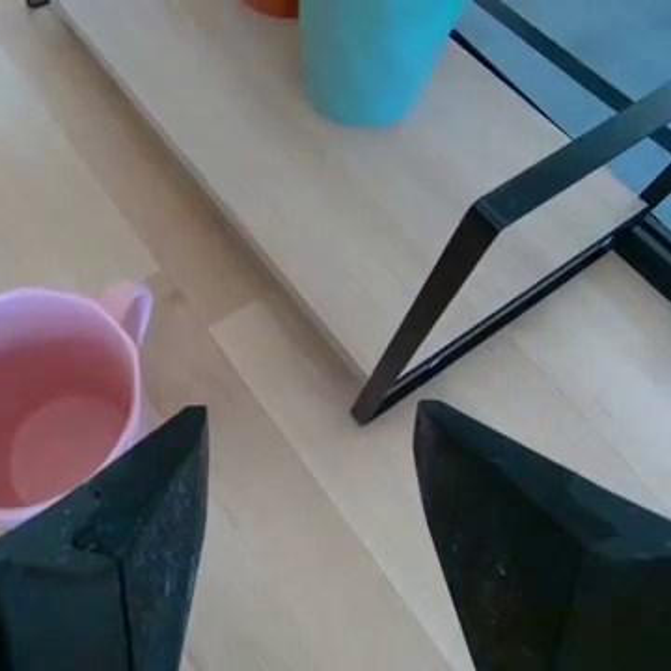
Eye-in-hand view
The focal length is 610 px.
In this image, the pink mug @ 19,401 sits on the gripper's left.
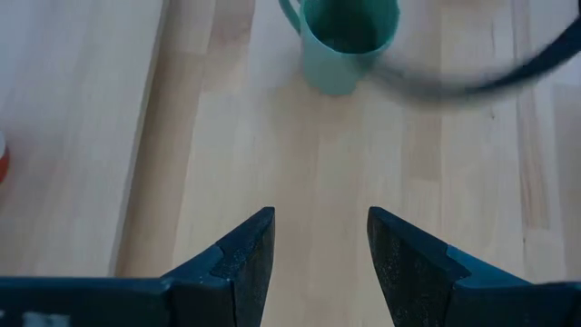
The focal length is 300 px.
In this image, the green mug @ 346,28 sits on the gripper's right.
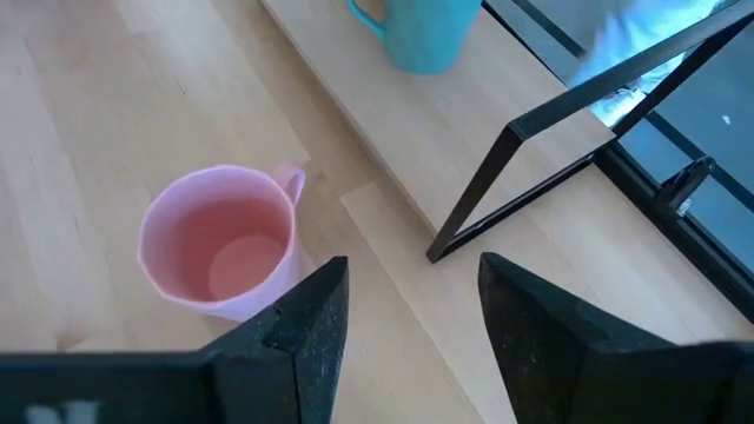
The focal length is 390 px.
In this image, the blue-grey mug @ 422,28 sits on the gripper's right.
